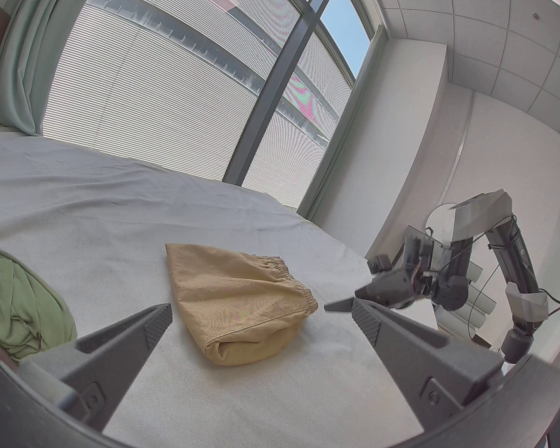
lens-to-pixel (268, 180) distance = 1.7m
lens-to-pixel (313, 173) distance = 2.1m
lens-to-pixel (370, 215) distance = 1.9m
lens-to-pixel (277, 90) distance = 1.3m
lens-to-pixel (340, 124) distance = 1.9m
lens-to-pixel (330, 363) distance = 0.3m
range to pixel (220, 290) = 0.3m
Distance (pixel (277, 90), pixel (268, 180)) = 0.8m
